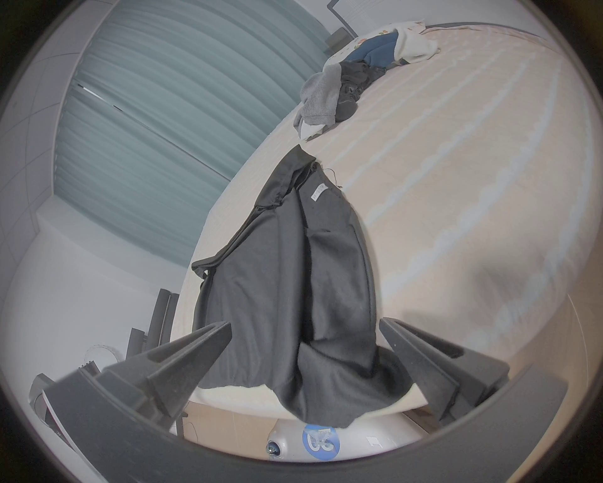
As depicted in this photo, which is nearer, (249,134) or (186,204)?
(249,134)

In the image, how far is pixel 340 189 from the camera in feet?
0.751

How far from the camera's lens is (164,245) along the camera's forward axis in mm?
1874

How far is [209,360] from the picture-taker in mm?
64

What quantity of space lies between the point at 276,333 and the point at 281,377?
4.8 centimetres

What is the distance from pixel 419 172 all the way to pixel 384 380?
0.637 feet

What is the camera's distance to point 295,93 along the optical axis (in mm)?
1125

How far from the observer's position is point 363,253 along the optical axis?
0.487 feet

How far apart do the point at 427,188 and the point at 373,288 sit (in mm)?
113

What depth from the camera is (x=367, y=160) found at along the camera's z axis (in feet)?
0.701

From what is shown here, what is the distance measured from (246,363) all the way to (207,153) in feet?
5.625

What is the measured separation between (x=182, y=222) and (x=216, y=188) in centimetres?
66.7

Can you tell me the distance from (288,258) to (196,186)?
1780 millimetres

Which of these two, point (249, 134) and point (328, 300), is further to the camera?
point (249, 134)

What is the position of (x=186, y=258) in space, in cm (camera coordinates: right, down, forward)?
(-173.2, 25.6, 213.1)

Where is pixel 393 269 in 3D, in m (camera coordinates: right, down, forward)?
(0.080, 0.024, 0.129)

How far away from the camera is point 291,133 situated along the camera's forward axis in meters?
0.574

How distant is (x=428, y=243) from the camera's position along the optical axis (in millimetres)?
115

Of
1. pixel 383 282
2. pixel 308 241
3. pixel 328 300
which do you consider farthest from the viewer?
pixel 308 241

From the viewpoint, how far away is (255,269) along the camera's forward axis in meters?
0.287

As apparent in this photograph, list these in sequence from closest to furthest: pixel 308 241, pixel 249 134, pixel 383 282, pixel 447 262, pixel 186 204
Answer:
pixel 447 262 < pixel 383 282 < pixel 308 241 < pixel 249 134 < pixel 186 204

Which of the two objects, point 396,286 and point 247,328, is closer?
point 396,286

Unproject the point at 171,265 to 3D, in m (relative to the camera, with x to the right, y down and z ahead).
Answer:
(-1.986, 0.372, 2.075)
